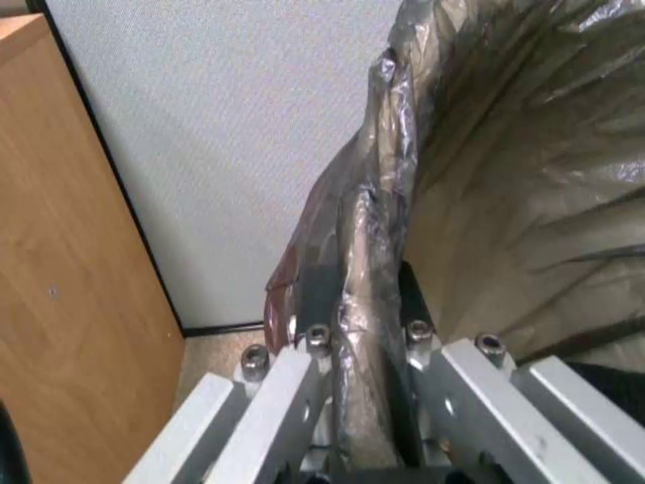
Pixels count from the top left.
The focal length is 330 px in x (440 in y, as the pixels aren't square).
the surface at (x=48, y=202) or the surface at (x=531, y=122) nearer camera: The surface at (x=531, y=122)
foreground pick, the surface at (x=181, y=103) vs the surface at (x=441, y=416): The surface at (x=441, y=416)
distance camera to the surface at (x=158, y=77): 34.3 cm
